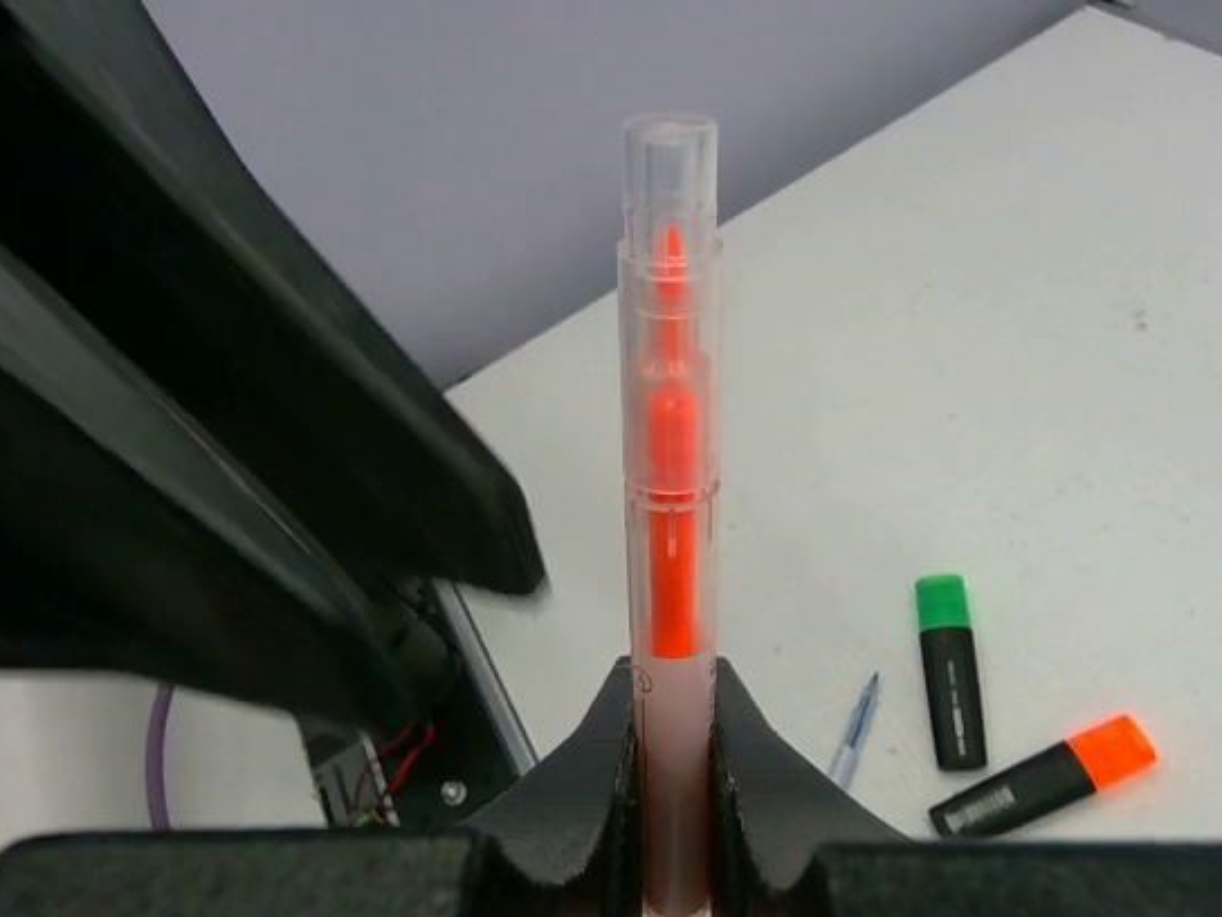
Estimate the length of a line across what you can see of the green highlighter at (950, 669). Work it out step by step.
Actual span: about 10.4 cm
Edges: (938, 575), (963, 769)
Span in the image = sqrt((963 - 938)^2 + (769 - 575)^2) = 196 px
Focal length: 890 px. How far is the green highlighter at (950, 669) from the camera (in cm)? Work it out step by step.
Depth = focal length * actual span / span in the image = 890 * 10.4 / 196 = 47.2 cm
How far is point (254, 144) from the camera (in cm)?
56.1
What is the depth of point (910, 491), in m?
0.531
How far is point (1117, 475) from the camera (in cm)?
49.9
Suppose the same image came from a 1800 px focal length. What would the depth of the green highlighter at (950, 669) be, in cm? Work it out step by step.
Depth = focal length * actual span / span in the image = 1800 * 10.4 / 196 = 95.5 cm
